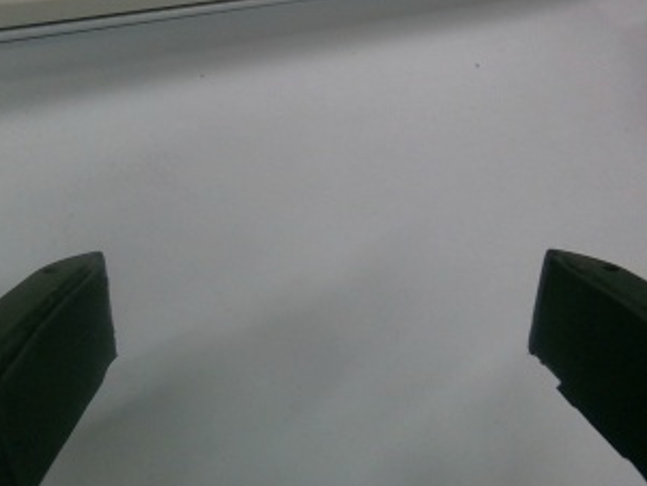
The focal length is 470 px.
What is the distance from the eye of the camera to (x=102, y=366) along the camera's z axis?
0.081 meters

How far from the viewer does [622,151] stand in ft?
0.751

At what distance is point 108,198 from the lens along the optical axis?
0.143 metres

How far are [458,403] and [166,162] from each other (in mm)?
121

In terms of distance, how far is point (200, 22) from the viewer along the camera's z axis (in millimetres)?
199

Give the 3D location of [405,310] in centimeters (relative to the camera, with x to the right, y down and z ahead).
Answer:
(2.5, 2.2, 15.2)

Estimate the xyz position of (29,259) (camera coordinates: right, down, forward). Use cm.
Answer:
(-8.5, 0.5, 12.7)

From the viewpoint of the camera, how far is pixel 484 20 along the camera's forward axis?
263mm

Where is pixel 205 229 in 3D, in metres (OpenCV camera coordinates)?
(-0.038, -0.004, 0.147)

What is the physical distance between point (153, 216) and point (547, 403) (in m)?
0.134

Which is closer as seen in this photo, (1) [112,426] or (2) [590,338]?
(2) [590,338]

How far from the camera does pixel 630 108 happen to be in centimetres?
25.1

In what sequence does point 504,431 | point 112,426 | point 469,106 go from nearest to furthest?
point 112,426
point 504,431
point 469,106

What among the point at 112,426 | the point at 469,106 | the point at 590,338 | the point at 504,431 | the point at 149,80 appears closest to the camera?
the point at 590,338

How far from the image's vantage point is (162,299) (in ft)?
0.431

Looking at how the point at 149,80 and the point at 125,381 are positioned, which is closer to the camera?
the point at 125,381

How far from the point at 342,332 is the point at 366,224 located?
0.137 ft

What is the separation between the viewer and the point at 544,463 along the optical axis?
0.451ft

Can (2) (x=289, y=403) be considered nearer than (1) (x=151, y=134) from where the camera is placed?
Yes

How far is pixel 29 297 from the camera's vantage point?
0.068m

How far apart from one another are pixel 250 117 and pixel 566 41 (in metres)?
0.199

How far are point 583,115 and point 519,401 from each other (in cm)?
15.7
